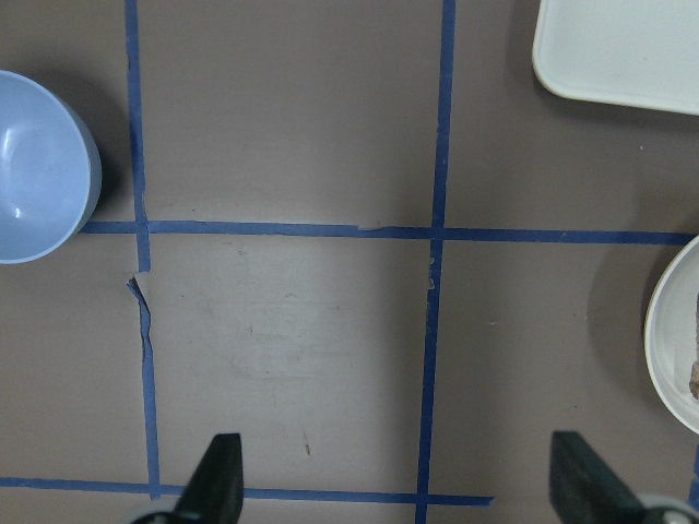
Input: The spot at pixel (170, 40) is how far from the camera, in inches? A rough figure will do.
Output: 15
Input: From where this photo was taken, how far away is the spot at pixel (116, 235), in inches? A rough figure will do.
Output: 16
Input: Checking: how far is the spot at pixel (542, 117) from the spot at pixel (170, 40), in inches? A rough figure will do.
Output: 11
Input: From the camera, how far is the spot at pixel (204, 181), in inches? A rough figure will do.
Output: 16
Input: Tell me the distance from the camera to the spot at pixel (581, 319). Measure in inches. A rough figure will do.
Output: 16
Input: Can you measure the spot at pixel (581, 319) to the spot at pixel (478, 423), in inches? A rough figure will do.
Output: 5
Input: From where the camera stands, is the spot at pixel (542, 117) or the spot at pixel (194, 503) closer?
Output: spot at pixel (194, 503)
